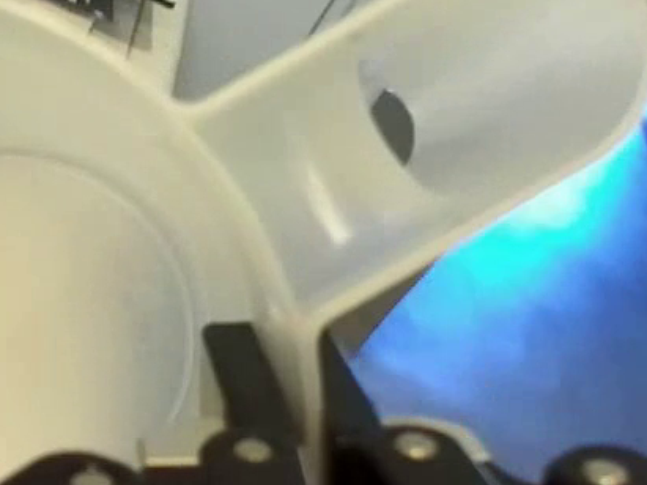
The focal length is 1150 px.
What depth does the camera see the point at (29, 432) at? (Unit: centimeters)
19.8 centimeters from the camera.
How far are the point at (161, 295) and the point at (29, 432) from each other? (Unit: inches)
About 1.4 inches, straight-line.
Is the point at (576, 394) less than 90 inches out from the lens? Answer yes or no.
No
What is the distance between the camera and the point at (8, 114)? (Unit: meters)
Roughly 0.178 meters from the viewpoint.
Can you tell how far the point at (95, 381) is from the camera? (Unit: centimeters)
It's roughly 19.5 centimeters from the lens.
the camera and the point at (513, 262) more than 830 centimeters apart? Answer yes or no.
No
